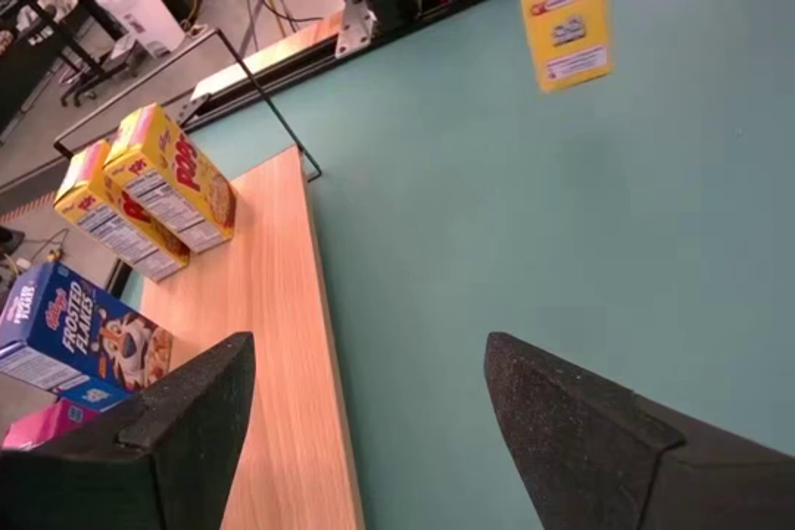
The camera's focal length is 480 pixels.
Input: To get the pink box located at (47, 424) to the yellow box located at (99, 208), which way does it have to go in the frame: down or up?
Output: up
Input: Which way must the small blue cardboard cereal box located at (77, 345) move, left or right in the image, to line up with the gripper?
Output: right
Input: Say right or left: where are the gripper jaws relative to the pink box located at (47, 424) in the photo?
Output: right
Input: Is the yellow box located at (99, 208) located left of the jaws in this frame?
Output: yep
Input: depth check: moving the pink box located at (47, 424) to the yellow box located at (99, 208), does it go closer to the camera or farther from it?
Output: farther
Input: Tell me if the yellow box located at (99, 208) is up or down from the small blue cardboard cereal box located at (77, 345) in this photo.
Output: up
